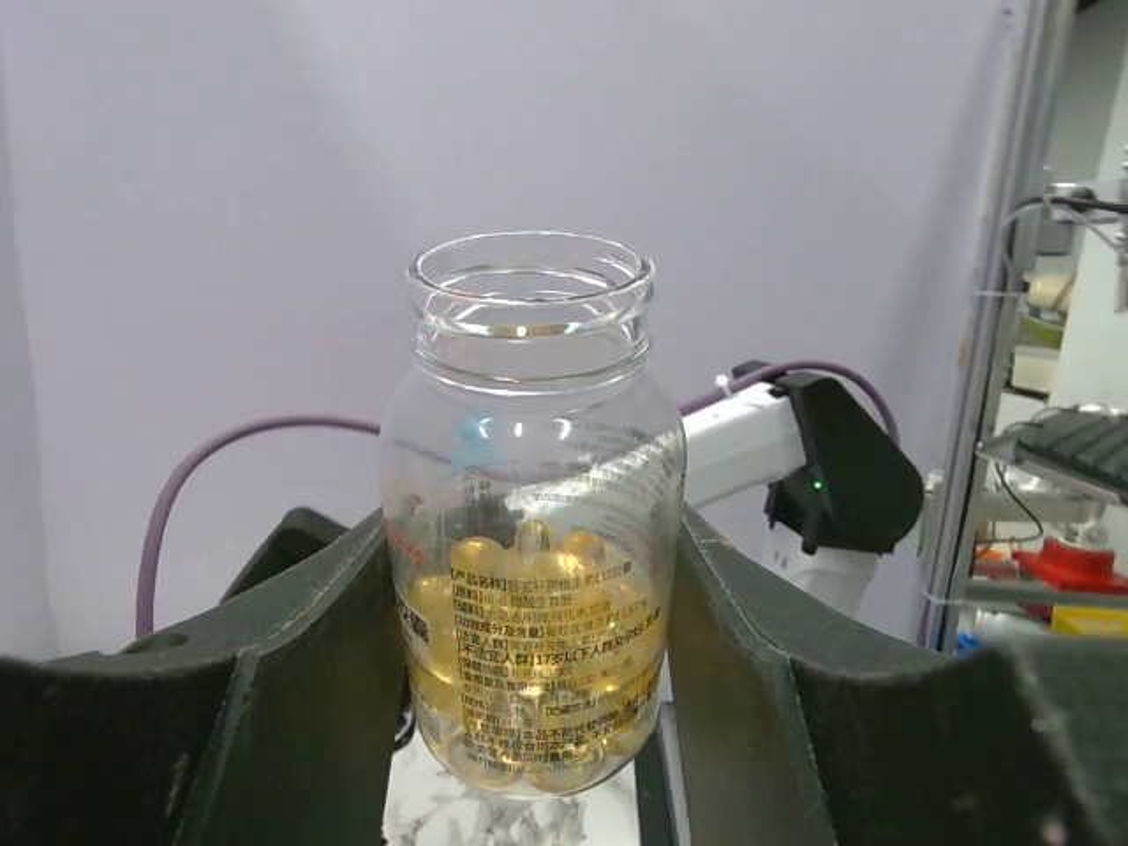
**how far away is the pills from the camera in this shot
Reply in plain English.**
The pills has a depth from the camera of 10.4 centimeters.

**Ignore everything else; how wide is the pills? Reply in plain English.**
A grasp on the pills requires a jaw opening of about 4.1 centimeters.

